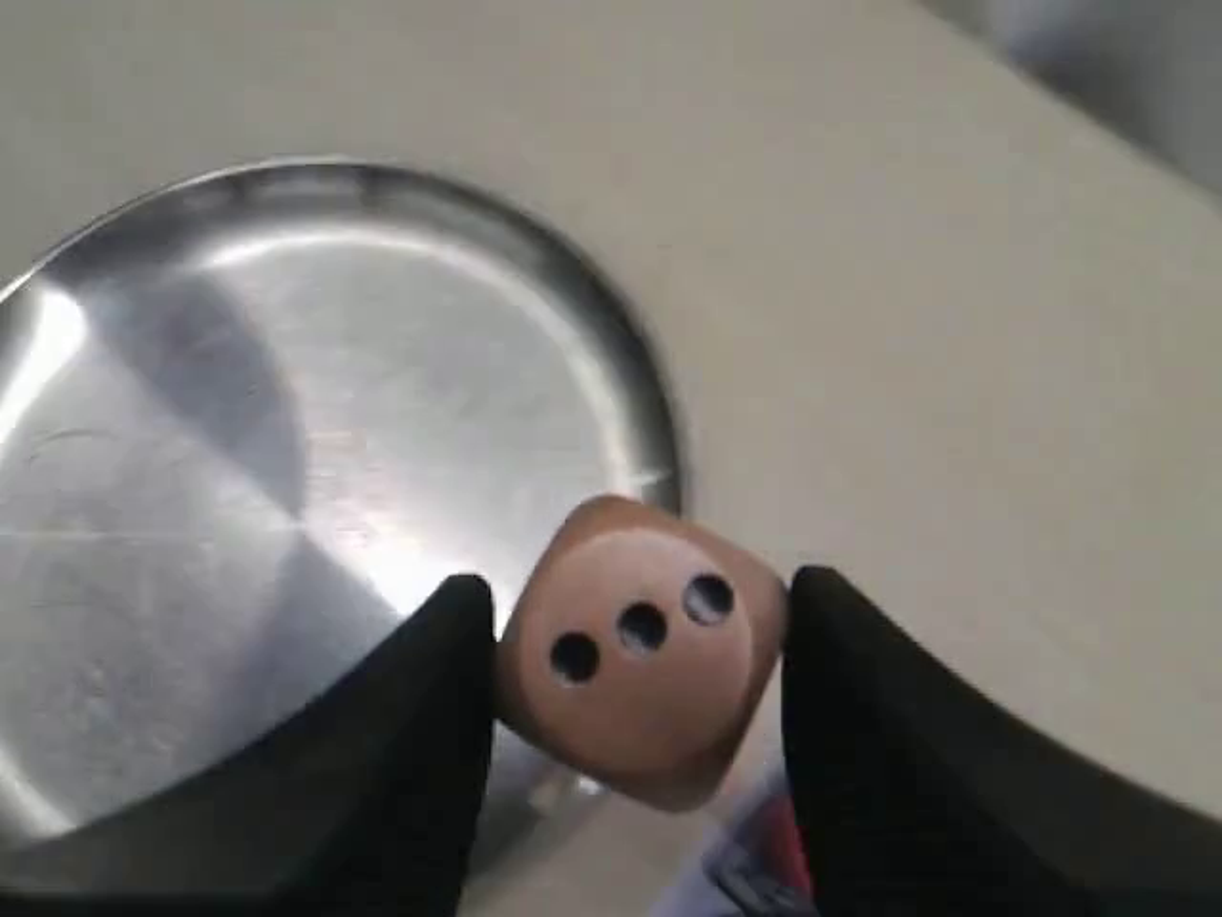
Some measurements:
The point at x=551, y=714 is 19.8 centimeters above the table.
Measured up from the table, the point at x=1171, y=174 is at 0.0 centimeters.
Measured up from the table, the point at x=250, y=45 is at 0.0 centimeters.
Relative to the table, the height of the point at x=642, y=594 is 20.0 centimeters.
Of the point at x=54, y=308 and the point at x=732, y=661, the point at x=732, y=661 is higher.
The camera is 30.5 centimeters above the table.
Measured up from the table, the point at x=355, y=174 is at 1.7 centimeters.
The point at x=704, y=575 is 19.9 centimeters above the table.
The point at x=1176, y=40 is 3.6 centimeters above the table.
